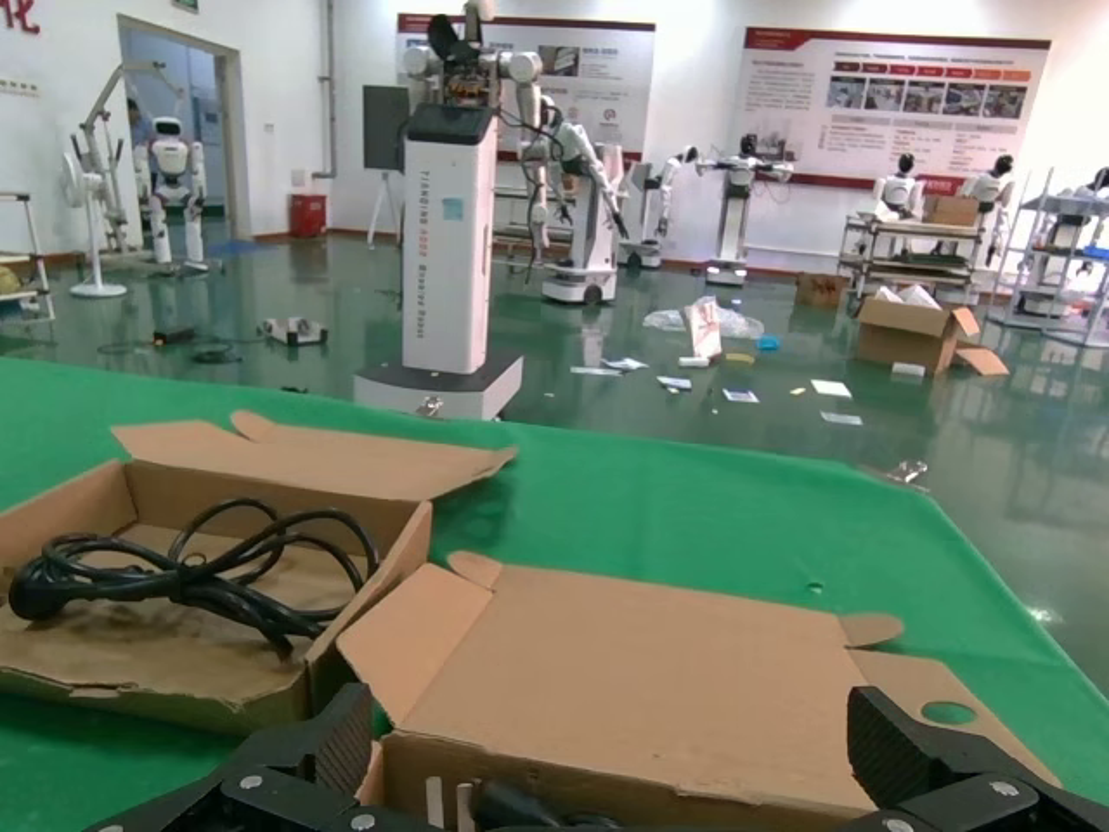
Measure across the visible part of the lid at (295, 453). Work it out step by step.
True span: about 30.7 cm
Edge pixels: (113, 429), (481, 478)
Span in the image = sqrt((481 - 113)^2 + (478 - 429)^2) = 371 px
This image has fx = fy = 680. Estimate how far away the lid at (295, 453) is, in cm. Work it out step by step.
Distance from the camera = focal length * true span / span in the image = 680 * 30.7 / 371 = 56.3 cm
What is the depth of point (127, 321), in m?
4.123
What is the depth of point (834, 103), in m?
6.151
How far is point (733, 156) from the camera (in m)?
6.405
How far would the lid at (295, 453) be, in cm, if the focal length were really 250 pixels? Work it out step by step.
Distance from the camera = focal length * true span / span in the image = 250 * 30.7 / 371 = 20.7 cm
